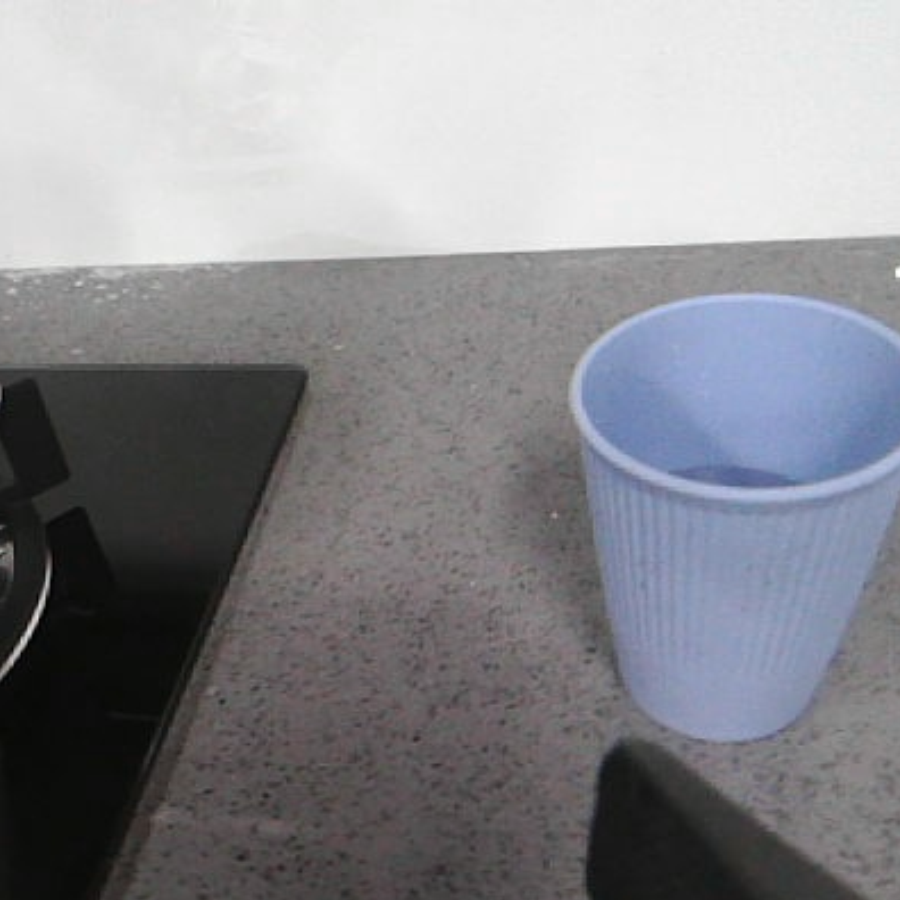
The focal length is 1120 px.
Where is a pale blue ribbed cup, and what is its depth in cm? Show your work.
Location: (755, 426)
Endpoints: (628, 689), (799, 298)
Size in pixels = sqrt((799 - 628)^2 + (689 - 298)^2) = 427 px
True size ≈ 11.9 cm
Depth = focal length * true size / size in pixels = 1120 * 11.9 / 427 = 31.2 cm
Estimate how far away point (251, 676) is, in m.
0.38
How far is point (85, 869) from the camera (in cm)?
32.2
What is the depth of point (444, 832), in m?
0.32
